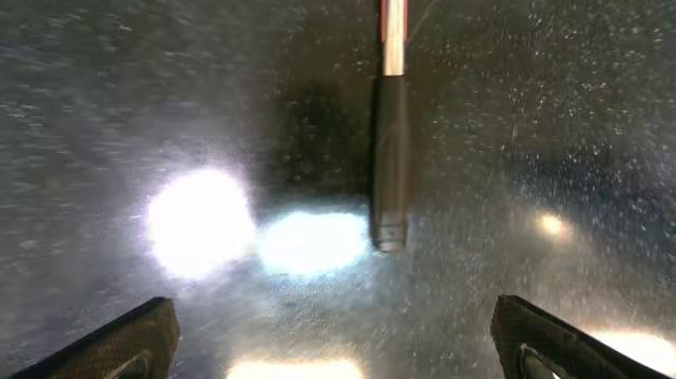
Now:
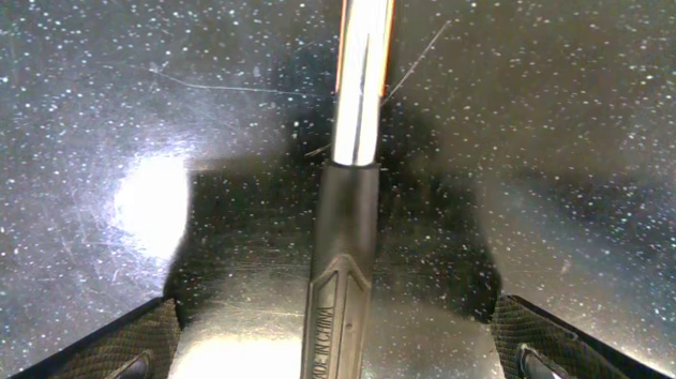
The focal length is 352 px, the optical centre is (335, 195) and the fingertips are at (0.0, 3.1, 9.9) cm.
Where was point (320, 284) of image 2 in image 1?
[382, 145]
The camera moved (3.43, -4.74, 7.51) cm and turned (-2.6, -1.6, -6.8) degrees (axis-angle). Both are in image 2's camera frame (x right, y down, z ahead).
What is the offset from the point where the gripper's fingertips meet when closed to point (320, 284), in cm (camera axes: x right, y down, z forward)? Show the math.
In image 1: (382, 145)
Lens distortion: small
With the camera's turn undone = (382, 145) rotated by (2.6, 1.6, 6.8) degrees = (399, 135)
Disparity in y = 135 - 284 = -149 px
Pixels from centre = 135 - 195 = -60 px
Depth = (focal length × move down - pixels from centre × move ahead) / disparity = (352 × (-4.74) - (-60) × 7.51) / (-149) = (-1668.48 - (-450.6)) / (-149) = -1217.88 / (-149) = 8.2 cm
Right of the camera = (x - centre x) × depth / focal length = (320 - 335) × 8.2 / 352 = -0.3 cm
Down from the camera = (y - centre y) × depth / focal length = (284 - 195) × 8.2 / 352 = 2.1 cm
Offset = (right, down, depth) - fingertips = (-0.3, 2.1, 8.2) - (0.0, 3.1, 9.9) = (-0.3, -1.0, -1.7) cm
Is that point where the fingertips would close? maybe
